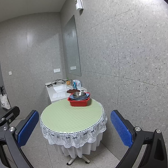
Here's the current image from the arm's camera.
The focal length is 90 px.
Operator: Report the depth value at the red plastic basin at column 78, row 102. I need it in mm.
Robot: Roughly 825 millimetres from the viewpoint.
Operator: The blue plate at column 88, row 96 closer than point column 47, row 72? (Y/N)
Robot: Y
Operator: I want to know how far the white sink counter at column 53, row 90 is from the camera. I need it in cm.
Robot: 162.0 centimetres from the camera.
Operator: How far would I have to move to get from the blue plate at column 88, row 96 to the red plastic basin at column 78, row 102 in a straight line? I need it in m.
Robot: I get 0.123 metres.
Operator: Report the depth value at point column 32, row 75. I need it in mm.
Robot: 1897 millimetres, roughly.
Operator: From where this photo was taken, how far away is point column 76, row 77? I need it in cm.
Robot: Depth: 168.7 centimetres.
